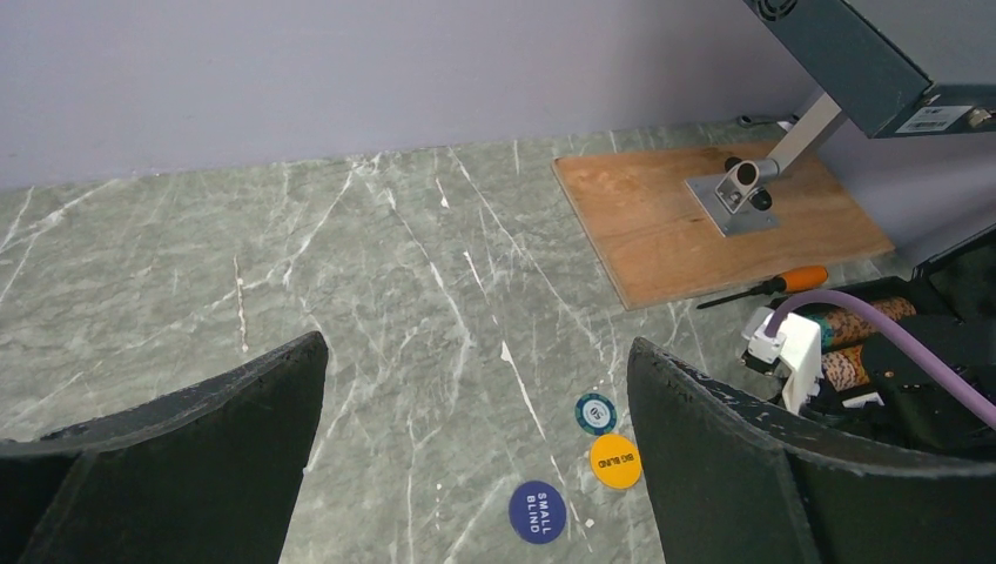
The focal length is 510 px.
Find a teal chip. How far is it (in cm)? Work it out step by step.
Location: (592, 408)
Opposite edges: (580, 398), (611, 429)
Size in the image = sqrt((611 - 580)**2 + (429 - 398)**2) = 44 px
True size ~ 4.0 cm
Depth = focal length * true size / size in the image = 510 * 4.0 / 44 = 46.4 cm
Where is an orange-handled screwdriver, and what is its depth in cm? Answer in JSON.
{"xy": [803, 279], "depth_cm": 60.2}
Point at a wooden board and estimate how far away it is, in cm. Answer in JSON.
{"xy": [668, 257], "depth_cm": 59.0}
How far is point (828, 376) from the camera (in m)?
0.496
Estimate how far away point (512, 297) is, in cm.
52.4
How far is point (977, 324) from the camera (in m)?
0.282
